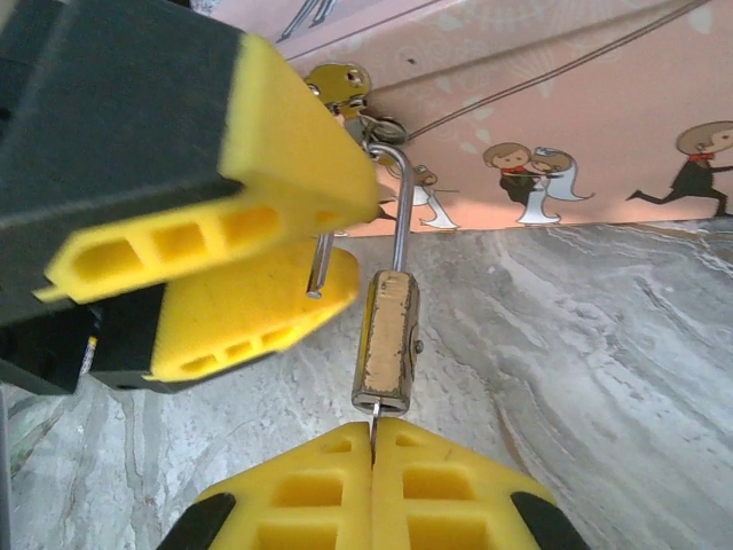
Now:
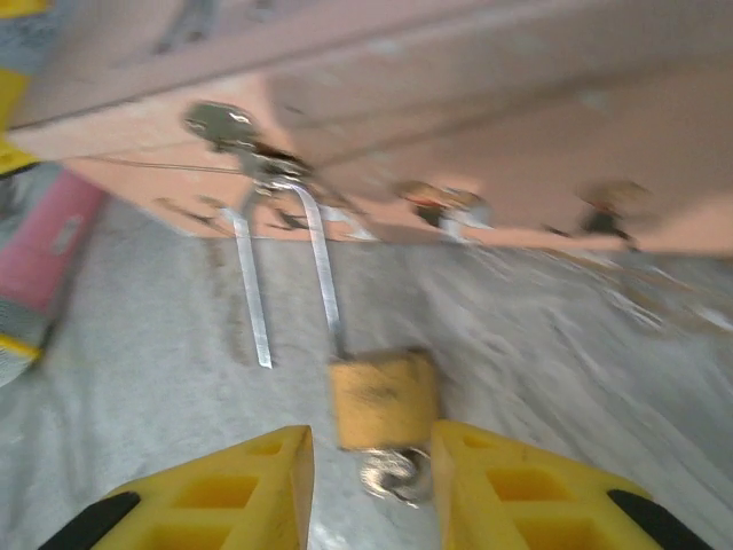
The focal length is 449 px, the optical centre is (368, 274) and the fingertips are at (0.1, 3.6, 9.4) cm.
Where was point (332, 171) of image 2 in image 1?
[430, 135]
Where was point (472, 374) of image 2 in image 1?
[558, 339]
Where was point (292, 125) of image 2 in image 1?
[403, 81]
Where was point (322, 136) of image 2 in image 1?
[428, 92]
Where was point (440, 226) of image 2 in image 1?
[525, 201]
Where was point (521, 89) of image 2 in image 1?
[635, 16]
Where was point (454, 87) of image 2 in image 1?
[571, 18]
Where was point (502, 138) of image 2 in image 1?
[606, 78]
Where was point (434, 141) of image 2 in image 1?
[536, 87]
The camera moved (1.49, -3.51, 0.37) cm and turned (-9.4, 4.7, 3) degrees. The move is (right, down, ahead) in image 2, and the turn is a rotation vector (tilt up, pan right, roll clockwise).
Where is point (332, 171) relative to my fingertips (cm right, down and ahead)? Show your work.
Same point in image 1: (430, 135)
Lens distortion: small
With the camera's turn undone = (430, 135) rotated by (9.4, -4.7, -3) degrees = (386, 48)
Disparity in y = 48 - 171 = -123 px
Pixels from centre = 48 - 274 = -226 px
Depth = (focal length * move down - pixels from centre * move ahead) / disparity = (449 * (-3.51) - (-226) * 0.37) / (-123) = (-1575.99 - (-83.62)) / (-123) = -1492.37 / (-123) = 12.1 cm
Right of the camera = (x - centre x) * depth / focal length = (332 - 368) * 12.1 / 449 = -1.0 cm
Down from the camera = (y - centre y) * depth / focal length = (171 - 274) * 12.1 / 449 = -2.8 cm
From the fingertips = (right, down, depth) - fingertips = (-1.0, -2.8, 12.1) - (0.1, 3.6, 9.4) = (-1.1, -6.4, 2.7) cm
Between the fingers? no
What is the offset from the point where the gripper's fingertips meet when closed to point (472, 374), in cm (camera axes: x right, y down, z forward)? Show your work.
Same point in image 1: (558, 339)
Lens distortion: small
With the camera's turn undone = (558, 339) rotated by (9.4, -4.7, -3) degrees = (516, 255)
Disparity in y = 255 - 374 = -119 px
Pixels from centre = 255 - 274 = -19 px
Depth = (focal length * move down - pixels from centre * move ahead) / disparity = (449 * (-3.51) - (-19) * 0.37) / (-119) = (-1575.99 - (-7.03)) / (-119) = -1568.96 / (-119) = 13.2 cm
Right of the camera = (x - centre x) * depth / focal length = (472 - 368) * 13.2 / 449 = 3.1 cm
Down from the camera = (y - centre y) * depth / focal length = (374 - 274) * 13.2 / 449 = 2.9 cm
From the fingertips = (right, down, depth) - fingertips = (3.1, 2.9, 13.2) - (0.1, 3.6, 9.4) = (3.0, -0.7, 3.8) cm
Between the fingers? no
